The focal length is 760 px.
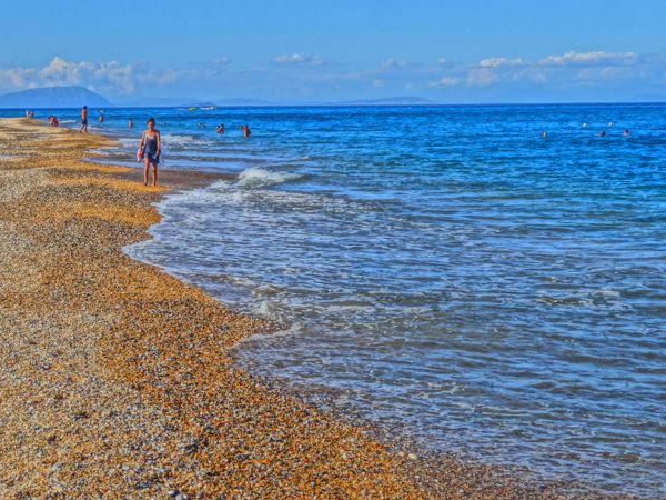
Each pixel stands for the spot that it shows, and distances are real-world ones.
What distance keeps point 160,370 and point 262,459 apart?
238cm

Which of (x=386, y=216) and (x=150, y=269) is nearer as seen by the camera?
(x=150, y=269)

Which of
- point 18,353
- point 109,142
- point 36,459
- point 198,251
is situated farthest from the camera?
point 109,142

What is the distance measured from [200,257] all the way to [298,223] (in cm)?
495

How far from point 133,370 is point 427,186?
71.9 ft

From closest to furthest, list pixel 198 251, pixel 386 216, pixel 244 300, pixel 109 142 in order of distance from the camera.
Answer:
pixel 244 300
pixel 198 251
pixel 386 216
pixel 109 142

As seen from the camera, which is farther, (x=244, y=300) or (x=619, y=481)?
(x=244, y=300)

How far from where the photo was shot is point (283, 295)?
11.9 metres

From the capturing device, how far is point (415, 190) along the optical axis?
27.3 meters

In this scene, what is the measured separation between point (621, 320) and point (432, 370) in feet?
11.6

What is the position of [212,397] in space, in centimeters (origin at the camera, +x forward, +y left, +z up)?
(752, 119, -145)

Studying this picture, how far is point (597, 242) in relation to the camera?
16.8 m

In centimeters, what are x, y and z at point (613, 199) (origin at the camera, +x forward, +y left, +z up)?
(2502, -925, 167)

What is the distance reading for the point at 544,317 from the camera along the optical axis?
423 inches

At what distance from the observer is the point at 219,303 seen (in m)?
11.2

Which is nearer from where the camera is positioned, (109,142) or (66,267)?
(66,267)

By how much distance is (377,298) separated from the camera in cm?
1167

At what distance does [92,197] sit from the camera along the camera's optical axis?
21697mm

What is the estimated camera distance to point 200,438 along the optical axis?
254 inches

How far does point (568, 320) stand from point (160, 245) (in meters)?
8.65

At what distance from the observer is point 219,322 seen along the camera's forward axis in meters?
10.2

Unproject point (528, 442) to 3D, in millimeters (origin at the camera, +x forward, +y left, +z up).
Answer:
(6873, -1772, -1742)

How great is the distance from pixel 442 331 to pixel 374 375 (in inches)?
72.6
